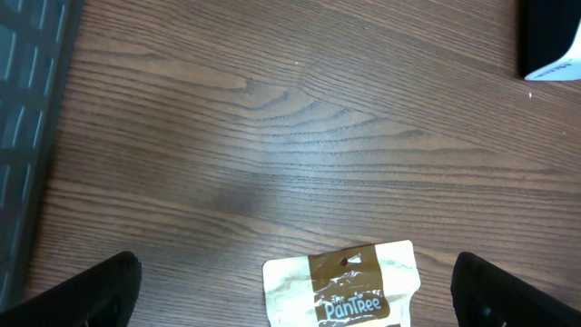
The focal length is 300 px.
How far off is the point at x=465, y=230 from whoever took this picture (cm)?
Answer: The camera is 32.0 cm from the point at x=465, y=230.
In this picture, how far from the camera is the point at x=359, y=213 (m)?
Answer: It's 0.295 m away.
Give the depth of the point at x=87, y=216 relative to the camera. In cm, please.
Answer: 24.5 cm from the camera.
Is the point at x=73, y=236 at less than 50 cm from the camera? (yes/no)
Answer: yes
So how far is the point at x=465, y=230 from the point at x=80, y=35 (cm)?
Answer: roughly 41.4 cm
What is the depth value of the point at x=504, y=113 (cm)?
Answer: Roughly 32.8 cm from the viewpoint.
